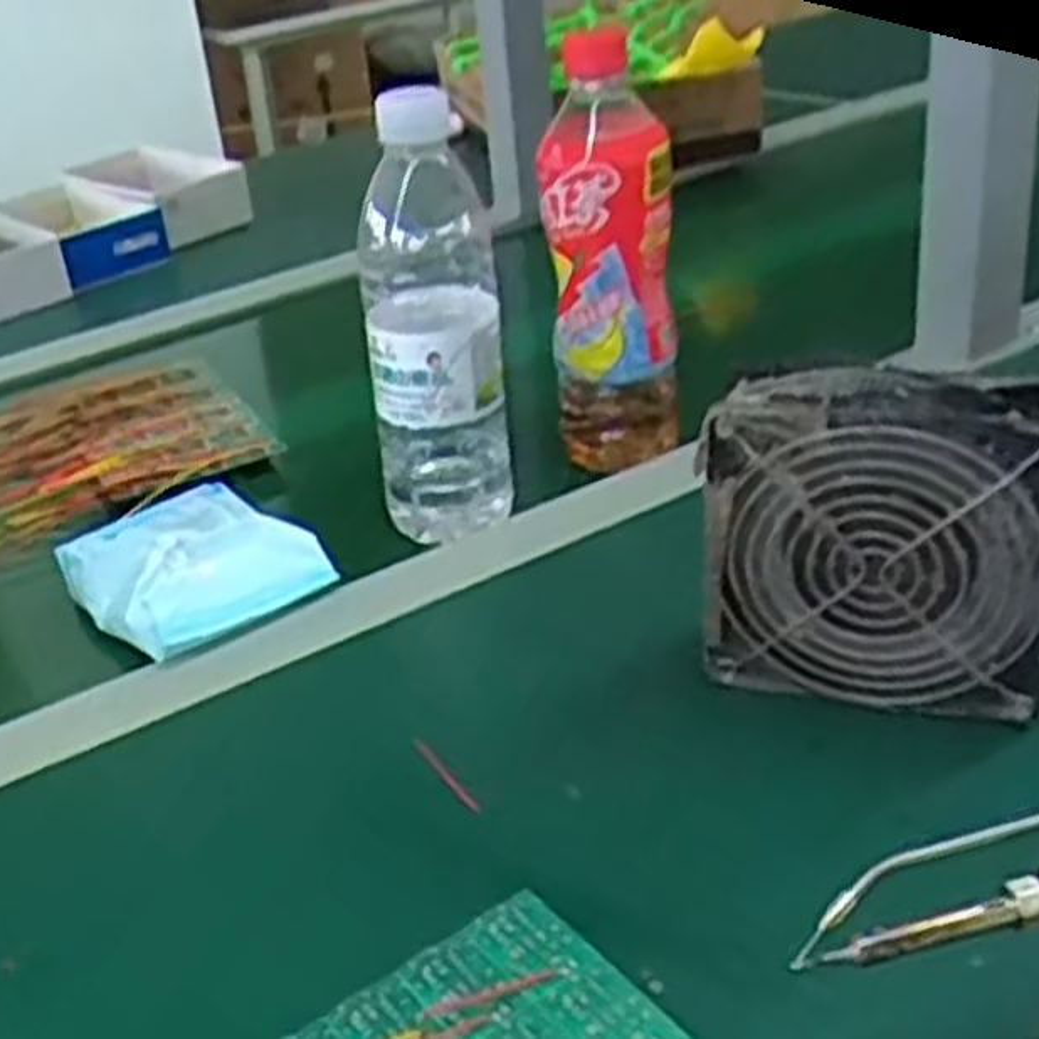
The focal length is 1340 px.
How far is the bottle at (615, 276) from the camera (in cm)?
67.4
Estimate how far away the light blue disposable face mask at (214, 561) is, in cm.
62.5
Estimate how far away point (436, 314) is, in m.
0.607
